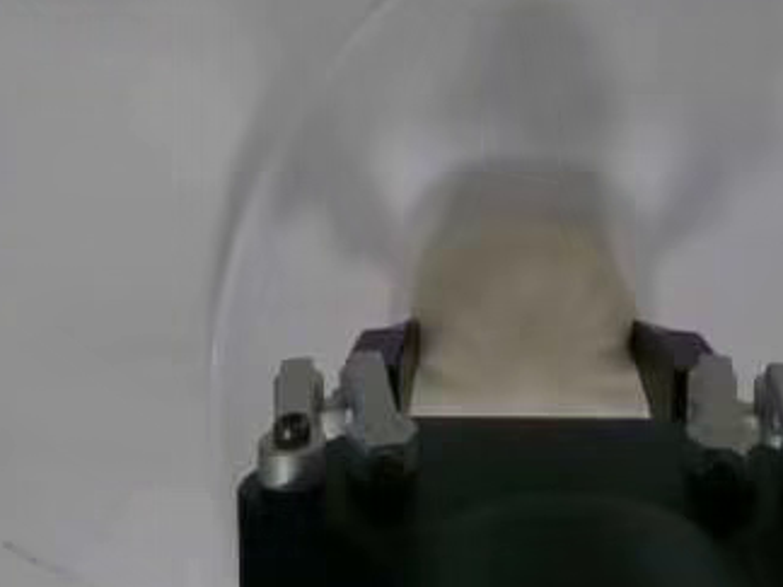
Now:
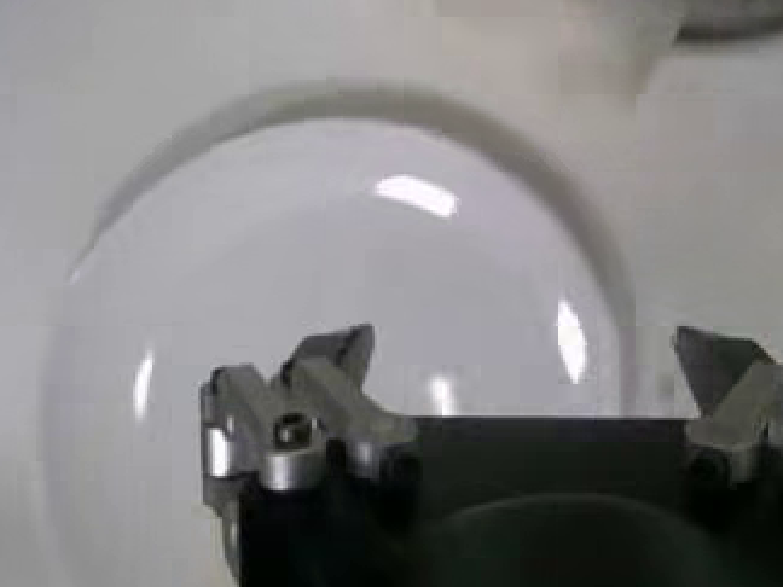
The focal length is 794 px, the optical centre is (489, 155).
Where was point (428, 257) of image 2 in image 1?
[758, 85]
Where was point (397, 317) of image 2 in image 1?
[746, 202]
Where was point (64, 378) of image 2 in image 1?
hidden
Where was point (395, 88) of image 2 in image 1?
out of view
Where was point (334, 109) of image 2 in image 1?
out of view
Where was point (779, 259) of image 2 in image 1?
out of view
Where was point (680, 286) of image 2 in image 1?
out of view
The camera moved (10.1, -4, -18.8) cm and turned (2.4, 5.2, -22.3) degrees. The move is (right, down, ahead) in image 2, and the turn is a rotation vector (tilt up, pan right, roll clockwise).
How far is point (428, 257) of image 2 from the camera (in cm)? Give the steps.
Match in image 1: (758, 85)
Lens distortion: small
With the camera's turn undone = (758, 85) rotated by (-2.4, -5.2, 22.3) degrees = (681, 210)
Shift in x = 681 - 428 = 253 px
Pixels from centre = 681 - 489 = 192 px
Depth = (focal length * move right - pixels from centre * move ahead) / shift = (794 * 10.1 - 192 * (-18.8)) / 253 = (8019.4 - (-3609.6)) / 253 = 11629 / 253 = 46.0 cm
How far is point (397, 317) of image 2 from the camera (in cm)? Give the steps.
Match in image 1: (746, 202)
Lens distortion: small
With the camera's turn undone = (746, 202) rotated by (-2.4, -5.2, 22.3) degrees = (629, 312)
Shift in x = 629 - 397 = 232 px
Pixels from centre = 629 - 489 = 140 px
Depth = (focal length * move right - pixels from centre * move ahead) / shift = (794 * 10.1 - 140 * (-18.8)) / 232 = (8019.4 - (-2632)) / 232 = 10651.4 / 232 = 45.9 cm
